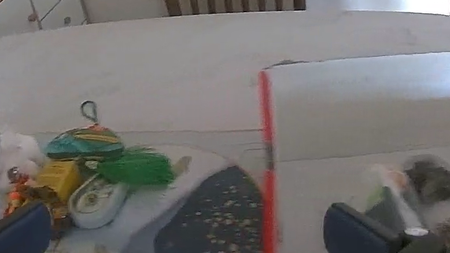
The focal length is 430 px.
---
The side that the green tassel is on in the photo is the left.
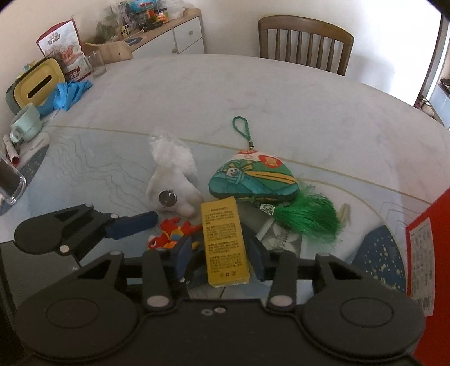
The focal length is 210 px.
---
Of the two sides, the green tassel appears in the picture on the right.
